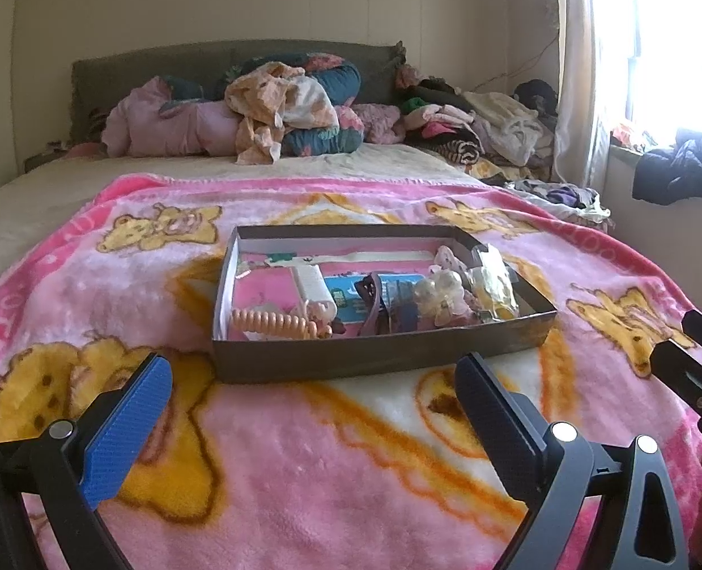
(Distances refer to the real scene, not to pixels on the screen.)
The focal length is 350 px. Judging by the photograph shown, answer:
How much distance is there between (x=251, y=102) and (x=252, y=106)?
0.050 ft

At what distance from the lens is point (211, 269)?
1.248 ft

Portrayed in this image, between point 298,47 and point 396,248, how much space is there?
193.1 centimetres

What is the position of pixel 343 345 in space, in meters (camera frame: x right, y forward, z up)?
(-0.005, 0.239, -0.042)

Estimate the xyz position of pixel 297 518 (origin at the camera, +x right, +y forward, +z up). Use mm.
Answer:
(-25, 157, -127)

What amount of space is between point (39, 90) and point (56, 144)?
48.2 centimetres

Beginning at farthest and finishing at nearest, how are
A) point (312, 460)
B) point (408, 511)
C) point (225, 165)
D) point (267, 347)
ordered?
point (225, 165), point (267, 347), point (312, 460), point (408, 511)

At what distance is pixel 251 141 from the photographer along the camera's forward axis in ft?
3.57

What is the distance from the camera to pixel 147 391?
82 mm

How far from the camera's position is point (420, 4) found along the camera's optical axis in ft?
5.95

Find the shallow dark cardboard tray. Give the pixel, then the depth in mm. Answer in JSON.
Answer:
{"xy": [369, 355], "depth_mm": 250}

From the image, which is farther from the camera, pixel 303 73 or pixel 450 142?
pixel 450 142

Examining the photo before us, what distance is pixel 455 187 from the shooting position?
0.83 m

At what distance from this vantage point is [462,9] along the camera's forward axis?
1858 millimetres

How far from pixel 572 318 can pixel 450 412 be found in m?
0.21

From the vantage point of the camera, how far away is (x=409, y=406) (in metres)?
0.23

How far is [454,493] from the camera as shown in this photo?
0.18 m

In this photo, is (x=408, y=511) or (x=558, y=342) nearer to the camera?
(x=408, y=511)
